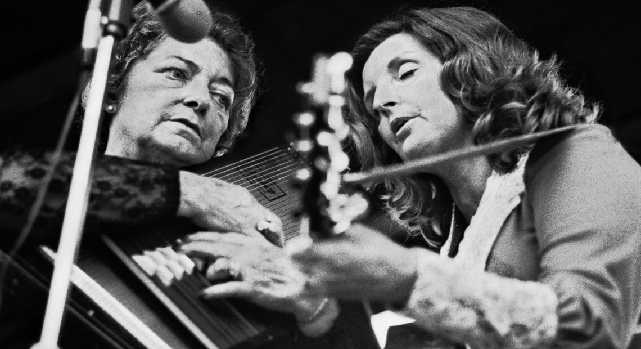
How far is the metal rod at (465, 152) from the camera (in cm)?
181.5
